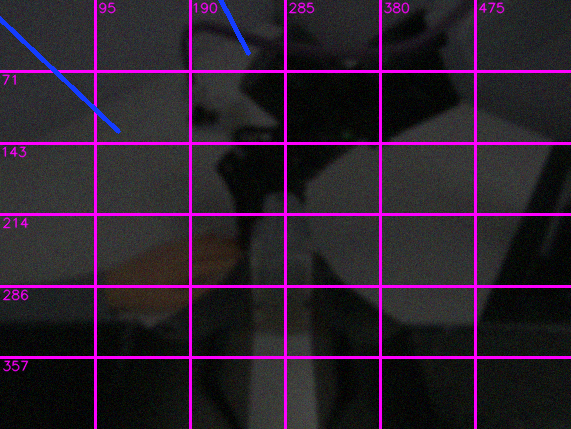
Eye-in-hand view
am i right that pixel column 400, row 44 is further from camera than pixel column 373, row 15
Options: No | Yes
No
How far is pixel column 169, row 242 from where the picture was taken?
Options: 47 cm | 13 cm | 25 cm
47 cm
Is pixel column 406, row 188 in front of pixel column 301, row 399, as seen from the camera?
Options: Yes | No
No
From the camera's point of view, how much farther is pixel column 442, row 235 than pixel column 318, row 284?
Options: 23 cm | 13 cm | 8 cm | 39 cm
39 cm
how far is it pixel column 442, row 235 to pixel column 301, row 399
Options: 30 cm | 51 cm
30 cm
